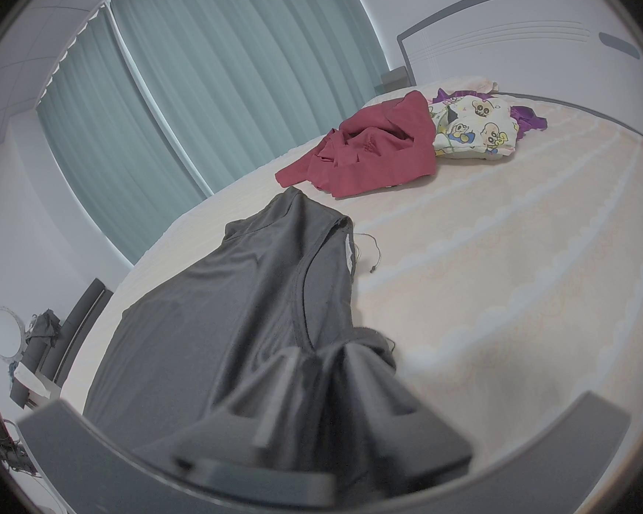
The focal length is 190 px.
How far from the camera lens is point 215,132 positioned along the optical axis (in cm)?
121.1

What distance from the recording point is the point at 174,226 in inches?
41.22

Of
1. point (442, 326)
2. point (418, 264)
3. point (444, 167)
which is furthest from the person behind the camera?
point (444, 167)

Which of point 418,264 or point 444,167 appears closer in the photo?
point 418,264

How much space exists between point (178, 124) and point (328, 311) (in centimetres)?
185.7

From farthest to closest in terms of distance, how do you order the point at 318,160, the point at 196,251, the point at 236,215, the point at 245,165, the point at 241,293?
the point at 245,165
the point at 236,215
the point at 196,251
the point at 318,160
the point at 241,293

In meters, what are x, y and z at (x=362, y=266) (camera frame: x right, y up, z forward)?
(0.038, -0.009, 0.179)

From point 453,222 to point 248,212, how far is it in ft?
1.447

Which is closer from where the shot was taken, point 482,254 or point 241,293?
point 482,254

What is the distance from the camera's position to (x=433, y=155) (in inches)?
8.45

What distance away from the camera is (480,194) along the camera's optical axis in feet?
0.571

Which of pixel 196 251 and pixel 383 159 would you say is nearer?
pixel 383 159

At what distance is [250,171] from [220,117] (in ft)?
1.650

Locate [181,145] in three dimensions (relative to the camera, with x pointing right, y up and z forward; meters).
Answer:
(-1.161, 0.918, 1.211)

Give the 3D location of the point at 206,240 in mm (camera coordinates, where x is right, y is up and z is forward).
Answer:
(-302, 40, 455)

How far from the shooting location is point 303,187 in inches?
16.38

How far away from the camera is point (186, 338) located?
0.644ft

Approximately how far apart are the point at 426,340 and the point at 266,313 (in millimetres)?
138

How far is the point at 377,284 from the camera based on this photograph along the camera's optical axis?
158 millimetres

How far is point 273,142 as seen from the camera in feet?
4.408

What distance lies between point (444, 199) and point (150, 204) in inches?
89.73

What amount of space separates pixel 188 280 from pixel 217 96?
1.539 metres

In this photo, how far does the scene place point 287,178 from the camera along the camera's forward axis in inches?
17.79
